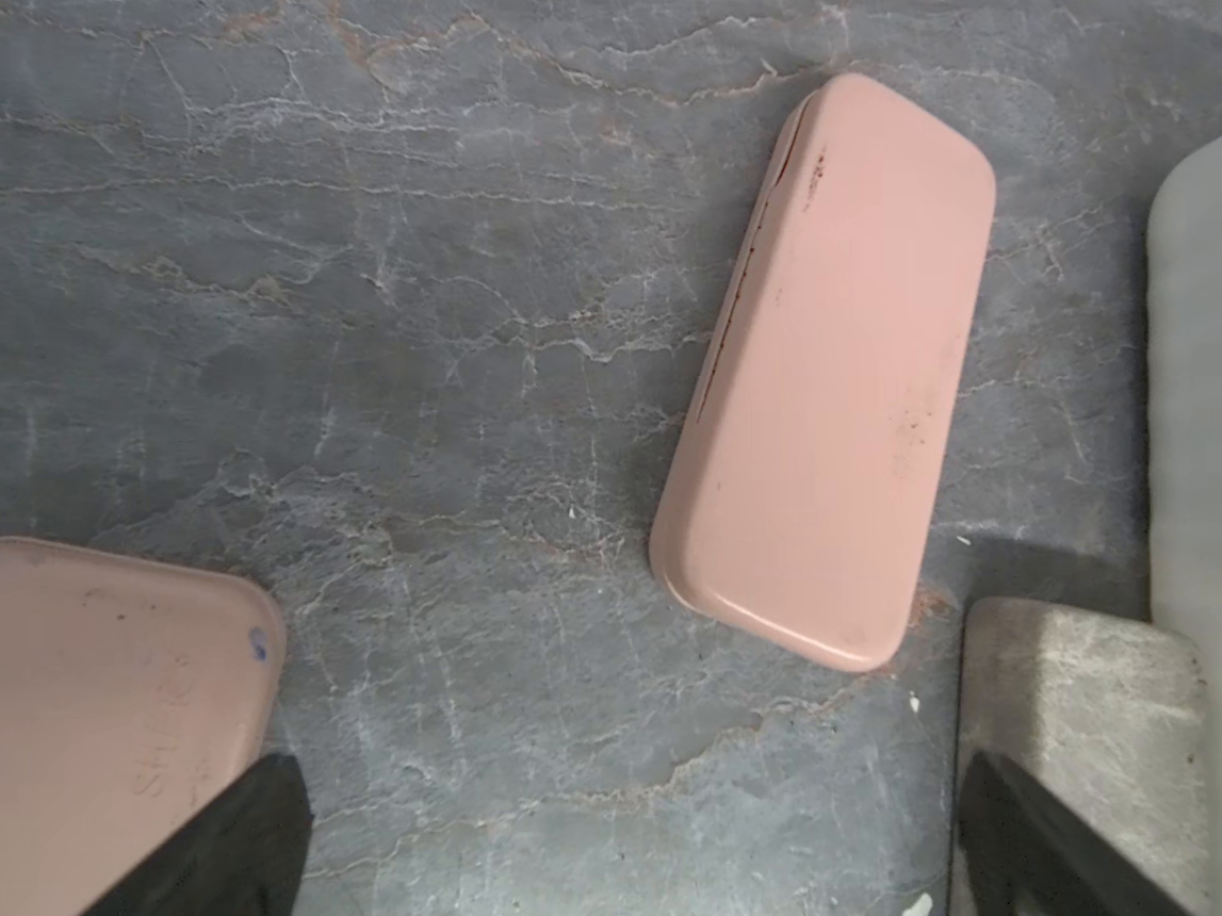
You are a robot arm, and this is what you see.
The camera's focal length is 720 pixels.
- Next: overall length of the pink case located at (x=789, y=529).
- It's about 16.0 centimeters long.
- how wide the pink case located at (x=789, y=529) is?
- Just about 7.3 centimeters.
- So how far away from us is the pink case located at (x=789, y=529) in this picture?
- It's 18.8 centimeters away.
